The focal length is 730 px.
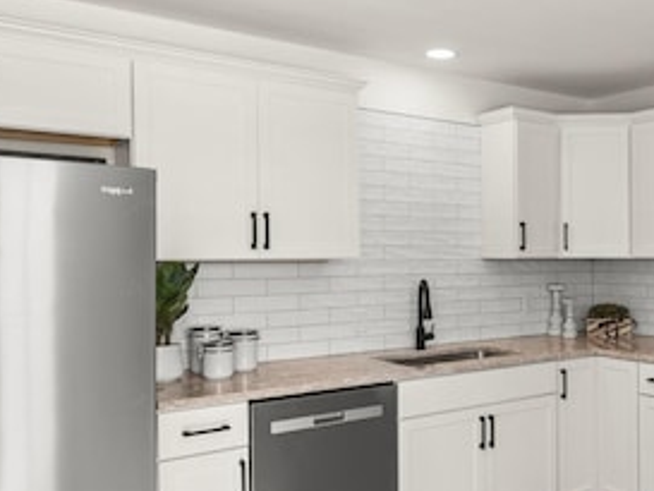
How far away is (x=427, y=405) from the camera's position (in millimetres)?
3373

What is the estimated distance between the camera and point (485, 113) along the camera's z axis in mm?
4326

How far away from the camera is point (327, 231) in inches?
142

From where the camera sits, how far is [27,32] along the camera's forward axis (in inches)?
119

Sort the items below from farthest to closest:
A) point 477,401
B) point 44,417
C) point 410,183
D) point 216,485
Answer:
1. point 410,183
2. point 477,401
3. point 216,485
4. point 44,417

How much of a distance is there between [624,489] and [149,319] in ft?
8.49

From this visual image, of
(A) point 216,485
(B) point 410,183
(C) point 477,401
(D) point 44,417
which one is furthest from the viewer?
(B) point 410,183

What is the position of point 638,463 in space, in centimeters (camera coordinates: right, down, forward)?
(162, 115, 355)

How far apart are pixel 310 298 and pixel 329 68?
1197 mm

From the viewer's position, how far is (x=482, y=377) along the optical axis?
3.52m

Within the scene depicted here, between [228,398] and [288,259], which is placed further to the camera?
[288,259]

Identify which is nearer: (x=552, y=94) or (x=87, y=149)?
(x=87, y=149)

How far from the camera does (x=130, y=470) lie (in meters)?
2.62

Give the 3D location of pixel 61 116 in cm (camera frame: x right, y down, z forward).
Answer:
(-95, -48, 308)

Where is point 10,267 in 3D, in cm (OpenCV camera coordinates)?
(-91, 7, 248)

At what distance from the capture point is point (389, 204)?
4080 mm

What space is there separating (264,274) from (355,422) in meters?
0.93

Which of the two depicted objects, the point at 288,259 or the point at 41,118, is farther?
the point at 288,259

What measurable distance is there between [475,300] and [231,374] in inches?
64.6

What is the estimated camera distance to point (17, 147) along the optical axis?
323 centimetres

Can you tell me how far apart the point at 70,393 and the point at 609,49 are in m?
2.85

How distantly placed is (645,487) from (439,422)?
1194 mm

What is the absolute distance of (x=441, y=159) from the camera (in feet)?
13.9
